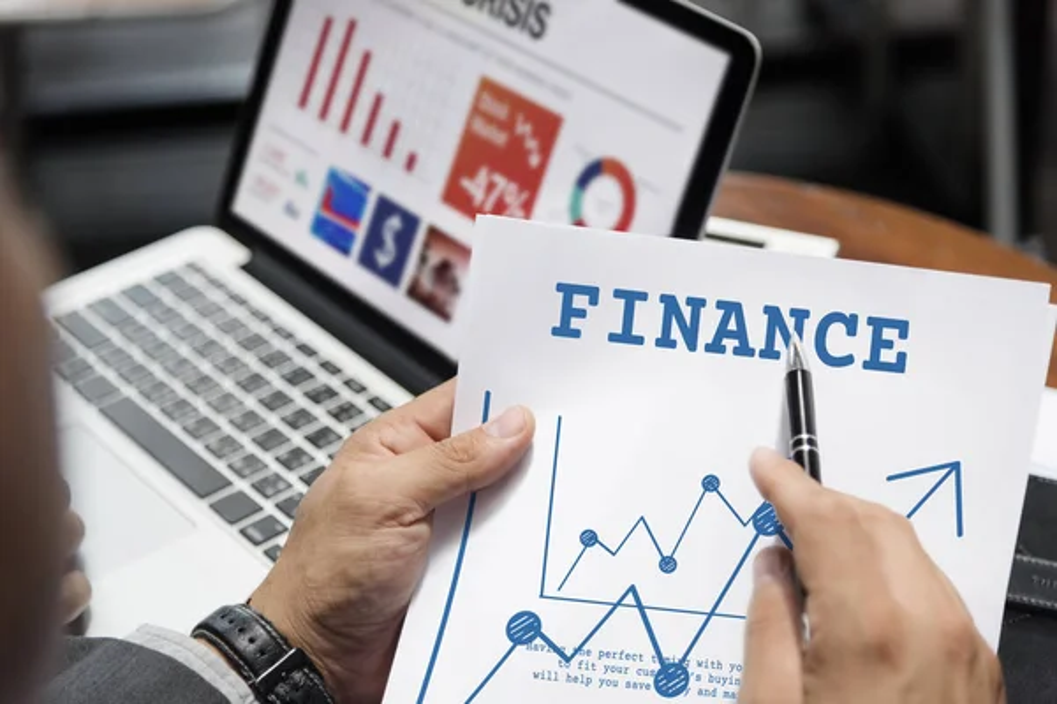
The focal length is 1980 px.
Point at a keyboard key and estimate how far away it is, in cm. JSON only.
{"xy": [166, 449], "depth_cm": 117.6}
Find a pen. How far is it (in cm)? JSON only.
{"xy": [802, 412], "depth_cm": 95.1}
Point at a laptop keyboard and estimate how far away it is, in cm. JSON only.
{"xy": [214, 395], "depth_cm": 121.6}
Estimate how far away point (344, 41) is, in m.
1.244
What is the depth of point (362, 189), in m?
1.240
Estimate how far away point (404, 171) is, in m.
1.219
